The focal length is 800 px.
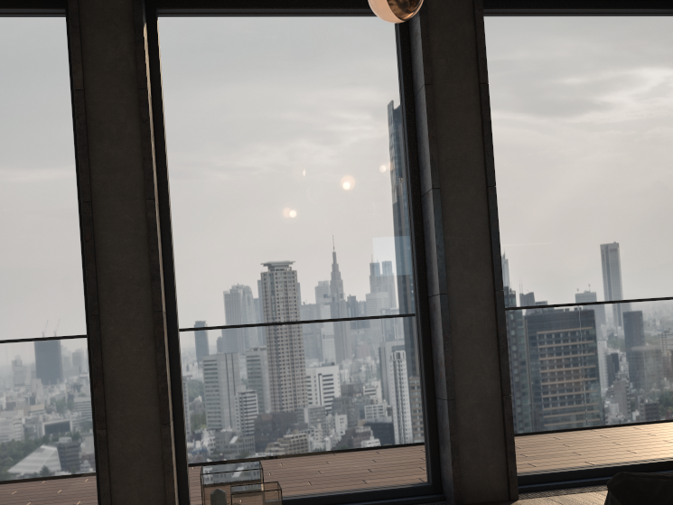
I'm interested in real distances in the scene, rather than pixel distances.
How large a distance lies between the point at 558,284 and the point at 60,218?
297 cm

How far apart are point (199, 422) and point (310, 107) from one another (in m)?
1.95

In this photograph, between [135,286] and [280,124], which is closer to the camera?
[135,286]

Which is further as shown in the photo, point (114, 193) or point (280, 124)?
point (280, 124)

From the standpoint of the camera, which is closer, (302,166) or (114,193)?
(114,193)

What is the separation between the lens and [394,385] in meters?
4.70

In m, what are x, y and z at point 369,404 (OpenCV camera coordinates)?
(0.19, 0.90, 4.66)

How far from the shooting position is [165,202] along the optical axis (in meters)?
4.61

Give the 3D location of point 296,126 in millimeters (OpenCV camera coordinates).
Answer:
(-233, -739, 4817)

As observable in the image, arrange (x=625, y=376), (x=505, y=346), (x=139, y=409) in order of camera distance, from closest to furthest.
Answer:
(x=139, y=409) < (x=505, y=346) < (x=625, y=376)

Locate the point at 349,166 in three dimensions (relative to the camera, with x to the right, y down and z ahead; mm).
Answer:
(76, -506, 4832)

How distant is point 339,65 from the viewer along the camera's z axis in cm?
490

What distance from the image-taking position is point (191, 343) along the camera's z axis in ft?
15.0

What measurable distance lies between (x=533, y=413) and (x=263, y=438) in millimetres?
1656

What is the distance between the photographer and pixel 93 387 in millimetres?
4421

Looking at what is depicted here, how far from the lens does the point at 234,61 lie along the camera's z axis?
15.8 feet

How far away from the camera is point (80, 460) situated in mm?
4400

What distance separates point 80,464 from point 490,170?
2.85 m

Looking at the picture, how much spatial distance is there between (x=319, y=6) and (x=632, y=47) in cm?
201

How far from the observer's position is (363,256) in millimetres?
4774

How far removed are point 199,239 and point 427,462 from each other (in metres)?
1.88

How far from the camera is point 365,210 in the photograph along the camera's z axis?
481 centimetres

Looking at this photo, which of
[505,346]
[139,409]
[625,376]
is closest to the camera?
[139,409]
